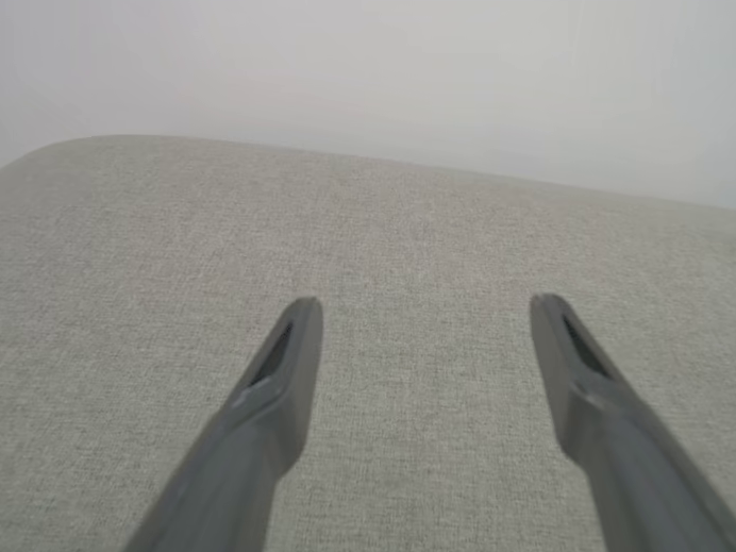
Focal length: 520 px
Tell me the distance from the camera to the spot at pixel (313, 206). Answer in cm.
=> 37.5 cm
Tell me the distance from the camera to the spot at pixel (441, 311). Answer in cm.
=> 29.2 cm
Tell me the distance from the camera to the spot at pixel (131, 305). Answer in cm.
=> 29.1 cm
